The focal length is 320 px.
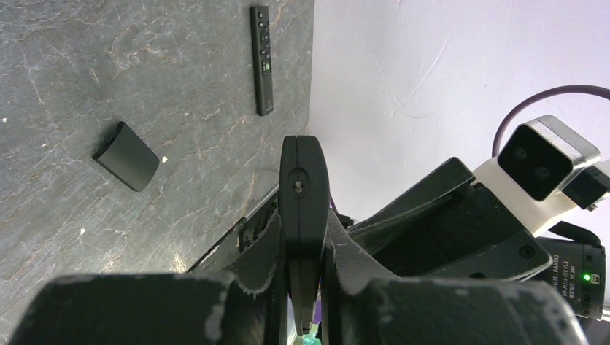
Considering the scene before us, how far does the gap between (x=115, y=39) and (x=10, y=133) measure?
0.328 feet

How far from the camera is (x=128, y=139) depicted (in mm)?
265

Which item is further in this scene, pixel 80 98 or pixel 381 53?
pixel 381 53

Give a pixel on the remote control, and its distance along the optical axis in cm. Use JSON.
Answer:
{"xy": [263, 76], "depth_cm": 46.4}

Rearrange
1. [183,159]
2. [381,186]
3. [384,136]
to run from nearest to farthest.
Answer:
[183,159] < [384,136] < [381,186]

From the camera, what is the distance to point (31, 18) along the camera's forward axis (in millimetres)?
191

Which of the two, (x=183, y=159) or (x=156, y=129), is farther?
(x=183, y=159)

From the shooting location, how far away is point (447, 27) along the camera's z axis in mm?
632

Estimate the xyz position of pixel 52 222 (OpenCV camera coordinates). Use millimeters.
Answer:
(-178, 35, 222)

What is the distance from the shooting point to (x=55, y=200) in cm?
22.3

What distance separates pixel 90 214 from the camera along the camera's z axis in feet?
0.82

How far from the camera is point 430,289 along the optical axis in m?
0.03

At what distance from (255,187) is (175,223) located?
189 mm

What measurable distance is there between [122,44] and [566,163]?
321 millimetres

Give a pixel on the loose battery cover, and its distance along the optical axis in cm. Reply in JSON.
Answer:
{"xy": [126, 146], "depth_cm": 26.5}

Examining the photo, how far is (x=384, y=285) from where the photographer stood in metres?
0.04

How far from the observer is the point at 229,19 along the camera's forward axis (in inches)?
14.90

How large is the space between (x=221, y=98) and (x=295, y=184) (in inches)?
13.09

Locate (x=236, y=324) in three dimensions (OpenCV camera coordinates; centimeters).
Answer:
(-0.9, 2.1, 4.3)
